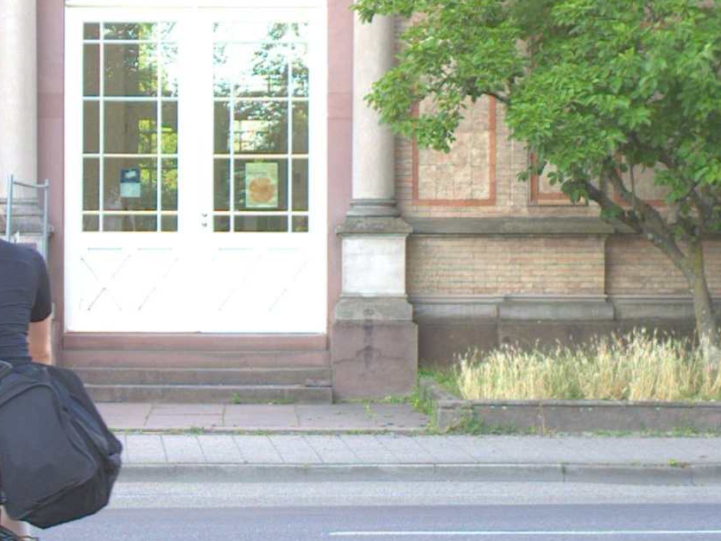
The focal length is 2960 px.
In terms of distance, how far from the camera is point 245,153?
29958 millimetres

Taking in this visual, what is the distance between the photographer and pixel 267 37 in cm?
2997

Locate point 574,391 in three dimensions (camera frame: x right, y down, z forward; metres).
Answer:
(1.87, 1.04, 25.90)

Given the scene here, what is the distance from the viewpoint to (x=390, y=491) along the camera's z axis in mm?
20999

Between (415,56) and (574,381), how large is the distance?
15.7 ft

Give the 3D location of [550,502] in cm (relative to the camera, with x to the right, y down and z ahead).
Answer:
(126, 153, 1973)

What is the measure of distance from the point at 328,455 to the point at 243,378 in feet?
18.3

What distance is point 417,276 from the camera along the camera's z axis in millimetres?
29112

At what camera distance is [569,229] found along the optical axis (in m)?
29.6

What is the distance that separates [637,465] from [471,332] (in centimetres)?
638

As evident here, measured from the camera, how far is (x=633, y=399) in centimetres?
2552

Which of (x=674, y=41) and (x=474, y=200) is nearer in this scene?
(x=674, y=41)

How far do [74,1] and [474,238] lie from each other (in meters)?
4.64

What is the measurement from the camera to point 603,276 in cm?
2965

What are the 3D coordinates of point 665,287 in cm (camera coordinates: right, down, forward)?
(304, 17, 2972)

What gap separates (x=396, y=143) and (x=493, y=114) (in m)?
1.12

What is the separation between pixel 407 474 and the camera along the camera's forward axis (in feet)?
75.3

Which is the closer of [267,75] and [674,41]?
[674,41]

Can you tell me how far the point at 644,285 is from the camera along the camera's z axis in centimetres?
2976

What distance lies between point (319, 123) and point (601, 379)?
5377 mm
